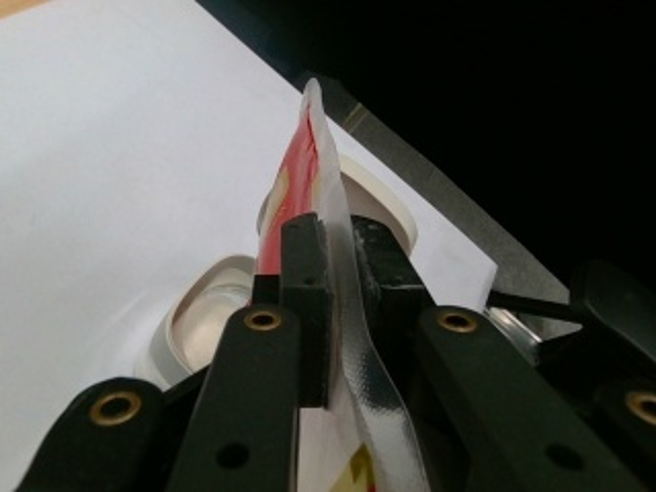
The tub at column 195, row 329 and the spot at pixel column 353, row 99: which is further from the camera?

The spot at pixel column 353, row 99 is further.

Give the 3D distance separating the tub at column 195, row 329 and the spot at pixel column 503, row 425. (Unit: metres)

The distance is about 0.217 m.

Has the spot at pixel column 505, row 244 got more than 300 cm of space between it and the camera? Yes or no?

No.

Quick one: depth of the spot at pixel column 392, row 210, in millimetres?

202 mm from the camera.

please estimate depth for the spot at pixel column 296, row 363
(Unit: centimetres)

Depth: 6.5 cm.

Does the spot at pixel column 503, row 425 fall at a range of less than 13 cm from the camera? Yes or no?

Yes.

